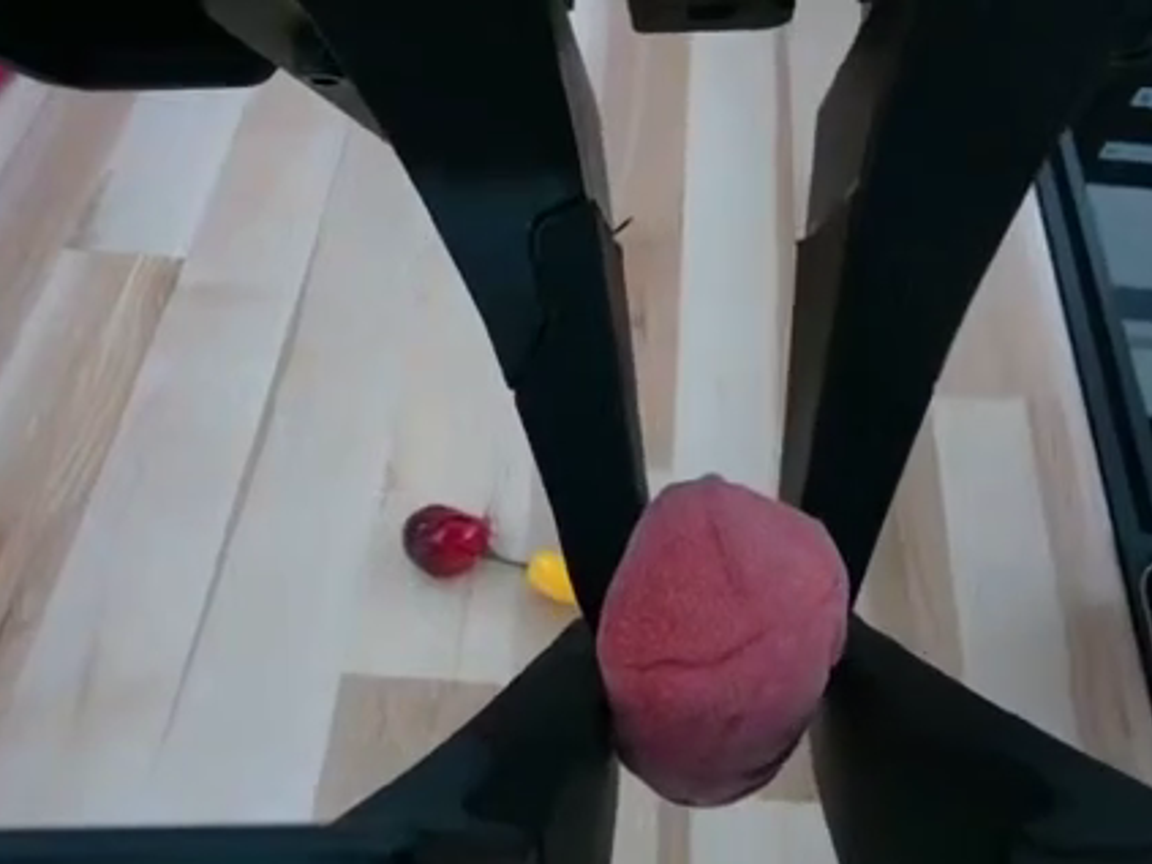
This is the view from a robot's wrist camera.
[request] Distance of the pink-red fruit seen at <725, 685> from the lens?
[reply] It's about 8.6 cm away.
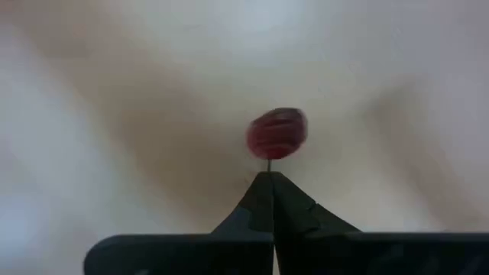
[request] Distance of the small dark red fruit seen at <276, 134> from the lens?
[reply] It's about 11.0 cm away.
